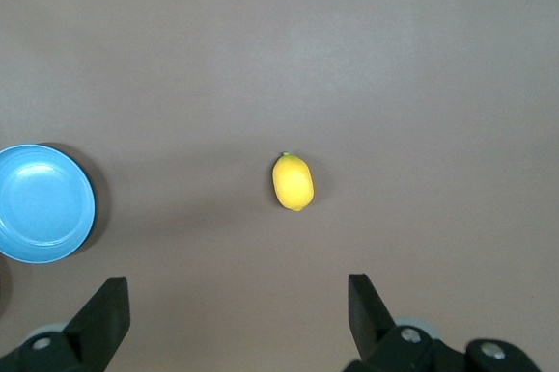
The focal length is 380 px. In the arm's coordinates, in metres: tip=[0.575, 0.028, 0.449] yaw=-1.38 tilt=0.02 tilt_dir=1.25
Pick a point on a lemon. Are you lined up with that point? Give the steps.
Lemon: pixel (293, 181)
Where the gripper would land: (260, 153)
Gap right in the image ≈ 0.048 m
Gap up in the image ≈ -0.035 m
Image right, in the arm's axes = (cos(yaw), sin(yaw)) = (cos(-1.38), sin(-1.38)) = (0.190, -0.982)
Image up, in the arm's axes = (-sin(yaw), cos(yaw)) = (0.982, 0.190)
Move = gap right × image right + gap up × image up = 0.048 × (0.190, -0.982) + (-0.035) × (0.982, 0.190) = (-0.025, -0.054) m
Goal = tip + move = (0.575, 0.028) + (-0.025, -0.054) = (0.550, -0.026) m
Length of the move = √((-0.025)² + (-0.054)²) = 0.060 m
Lined up (within 0.02 m)? 0.060 ≥ 0.02, so no
